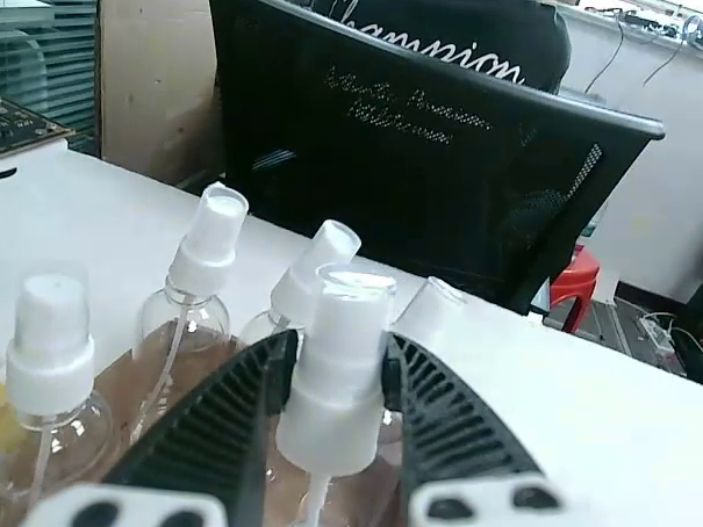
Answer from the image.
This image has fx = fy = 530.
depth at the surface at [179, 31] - 119.5 cm
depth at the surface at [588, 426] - 39.7 cm
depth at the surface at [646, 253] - 203.9 cm
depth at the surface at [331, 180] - 62.8 cm
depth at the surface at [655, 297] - 210.6 cm
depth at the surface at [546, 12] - 77.3 cm
